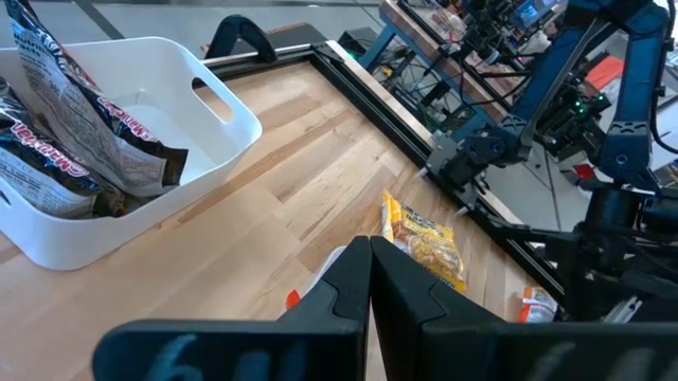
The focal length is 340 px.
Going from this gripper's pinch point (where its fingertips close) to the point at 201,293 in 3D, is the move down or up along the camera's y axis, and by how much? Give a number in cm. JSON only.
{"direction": "down", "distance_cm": 6.5}

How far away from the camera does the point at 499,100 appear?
5.163 feet

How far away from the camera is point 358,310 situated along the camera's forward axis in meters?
0.061

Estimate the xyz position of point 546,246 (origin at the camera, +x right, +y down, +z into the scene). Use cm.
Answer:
(33.1, 8.5, 55.0)

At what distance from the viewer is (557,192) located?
14.449 ft

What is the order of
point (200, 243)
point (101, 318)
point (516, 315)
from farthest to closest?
1. point (516, 315)
2. point (200, 243)
3. point (101, 318)

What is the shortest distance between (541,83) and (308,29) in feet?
9.587

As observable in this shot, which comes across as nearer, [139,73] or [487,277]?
[139,73]

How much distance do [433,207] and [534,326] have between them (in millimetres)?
594

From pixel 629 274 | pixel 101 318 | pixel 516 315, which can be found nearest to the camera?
pixel 101 318

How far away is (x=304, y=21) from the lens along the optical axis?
3.162 meters

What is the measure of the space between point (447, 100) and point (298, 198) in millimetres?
3003

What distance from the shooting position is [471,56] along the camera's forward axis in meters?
1.626

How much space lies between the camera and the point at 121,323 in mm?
242

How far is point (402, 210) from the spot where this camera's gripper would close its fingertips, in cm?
38.3

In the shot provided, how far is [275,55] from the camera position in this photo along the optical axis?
21.46 inches

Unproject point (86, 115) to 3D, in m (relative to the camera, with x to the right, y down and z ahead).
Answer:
(-0.165, -0.050, 0.220)

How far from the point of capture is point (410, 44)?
1586mm

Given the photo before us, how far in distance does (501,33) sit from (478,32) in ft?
0.577

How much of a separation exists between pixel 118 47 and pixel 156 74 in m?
0.052

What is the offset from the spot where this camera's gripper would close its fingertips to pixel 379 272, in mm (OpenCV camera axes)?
(-1, 1, -24)

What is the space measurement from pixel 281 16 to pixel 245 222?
305.5cm

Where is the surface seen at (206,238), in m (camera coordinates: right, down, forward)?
(-0.126, 0.042, 0.319)

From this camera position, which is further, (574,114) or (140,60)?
(574,114)

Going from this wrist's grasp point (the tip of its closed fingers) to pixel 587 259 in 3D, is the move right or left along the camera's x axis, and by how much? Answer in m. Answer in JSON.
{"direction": "right", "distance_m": 0.347}

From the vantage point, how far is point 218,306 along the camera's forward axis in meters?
0.289
